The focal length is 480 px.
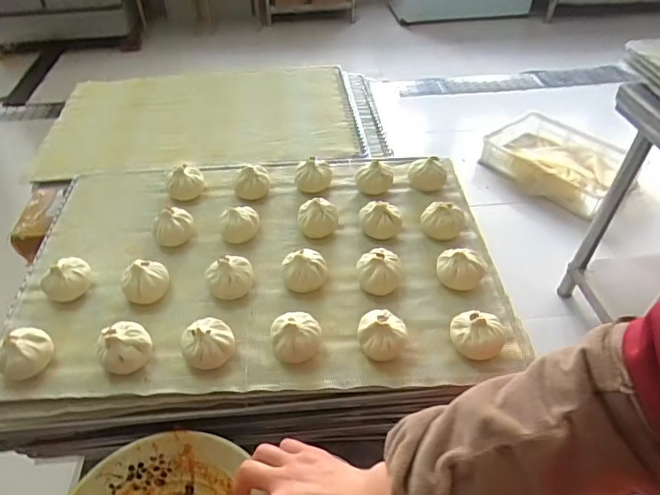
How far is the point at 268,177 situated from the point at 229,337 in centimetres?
27.6

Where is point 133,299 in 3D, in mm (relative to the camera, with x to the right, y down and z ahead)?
(-231, 61, 555)

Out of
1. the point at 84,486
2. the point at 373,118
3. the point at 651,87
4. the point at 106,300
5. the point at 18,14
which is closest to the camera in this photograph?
the point at 84,486

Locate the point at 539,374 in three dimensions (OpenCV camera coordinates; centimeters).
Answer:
(15.8, 9.6, 36.9)

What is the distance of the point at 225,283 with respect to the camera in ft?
1.816

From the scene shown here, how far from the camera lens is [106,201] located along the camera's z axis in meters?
0.694

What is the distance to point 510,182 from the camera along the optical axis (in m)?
2.082

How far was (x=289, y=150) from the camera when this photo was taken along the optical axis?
0.875 meters

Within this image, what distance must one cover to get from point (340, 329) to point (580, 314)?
1.356m

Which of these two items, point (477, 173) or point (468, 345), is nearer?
point (468, 345)

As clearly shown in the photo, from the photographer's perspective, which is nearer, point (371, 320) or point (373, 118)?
point (371, 320)

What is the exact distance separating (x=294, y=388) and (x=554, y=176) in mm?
1909

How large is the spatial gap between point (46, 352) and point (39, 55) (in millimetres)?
2249

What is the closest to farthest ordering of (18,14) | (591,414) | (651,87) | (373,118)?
(591,414) < (373,118) < (651,87) < (18,14)

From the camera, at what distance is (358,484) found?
38.9 centimetres

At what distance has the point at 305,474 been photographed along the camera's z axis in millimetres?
401

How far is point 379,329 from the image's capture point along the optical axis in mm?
504

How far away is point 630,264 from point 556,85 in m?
1.427

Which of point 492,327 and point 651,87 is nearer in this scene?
point 492,327

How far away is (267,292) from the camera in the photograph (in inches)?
23.02

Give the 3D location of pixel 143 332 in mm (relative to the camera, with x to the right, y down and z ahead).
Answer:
(-200, 90, 505)

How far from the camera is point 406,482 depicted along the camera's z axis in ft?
1.174

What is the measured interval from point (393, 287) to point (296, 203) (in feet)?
0.650
